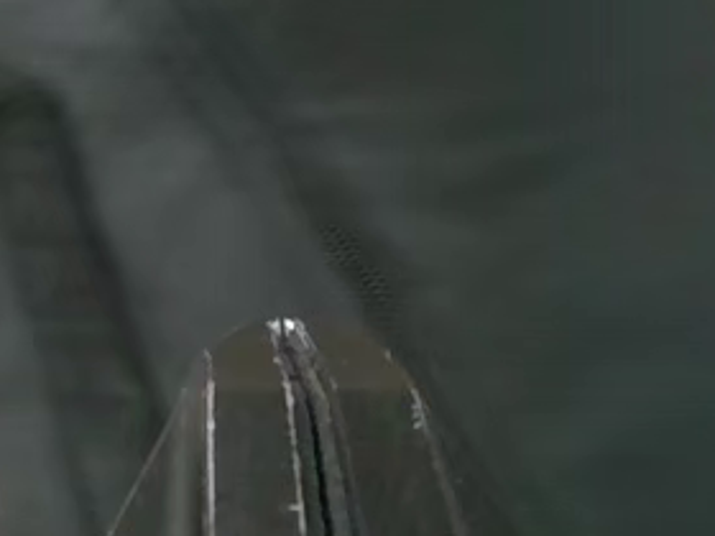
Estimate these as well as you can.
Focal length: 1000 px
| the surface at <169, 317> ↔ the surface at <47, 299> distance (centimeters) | 2.7 |
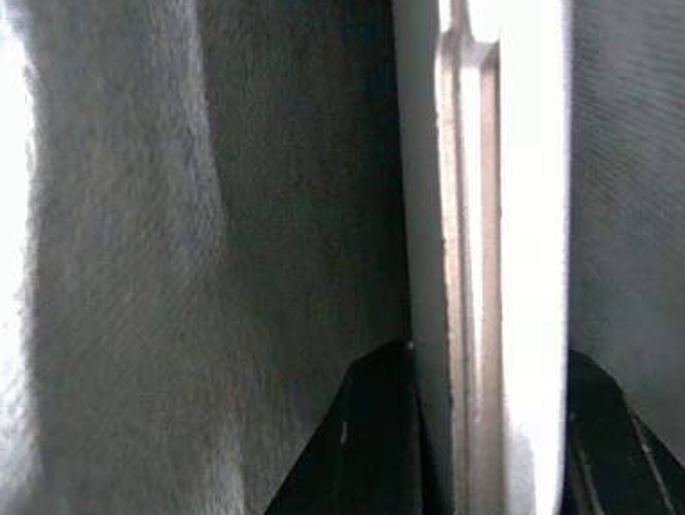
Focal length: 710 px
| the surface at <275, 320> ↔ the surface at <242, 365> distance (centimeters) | 0.9 |
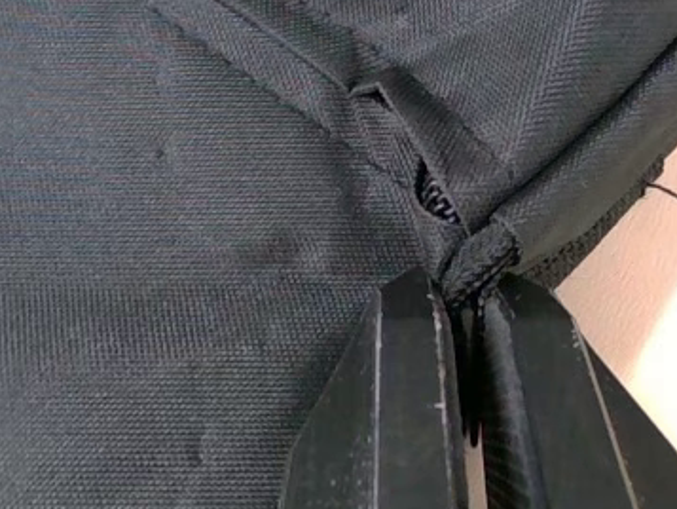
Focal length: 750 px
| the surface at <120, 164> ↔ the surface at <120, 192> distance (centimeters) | 0.5 |
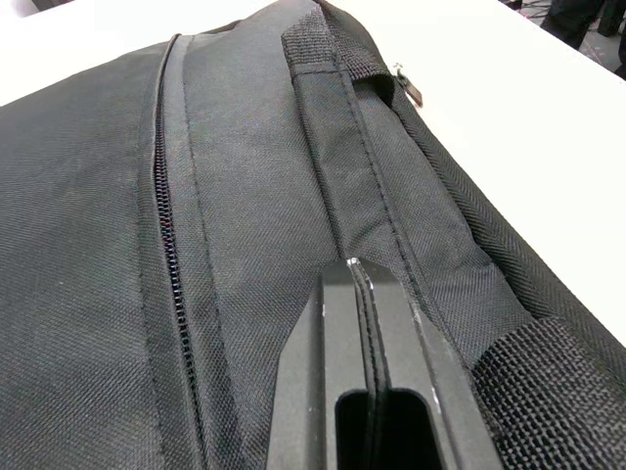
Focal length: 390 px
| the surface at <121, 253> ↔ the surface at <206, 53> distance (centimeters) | 11.6 |
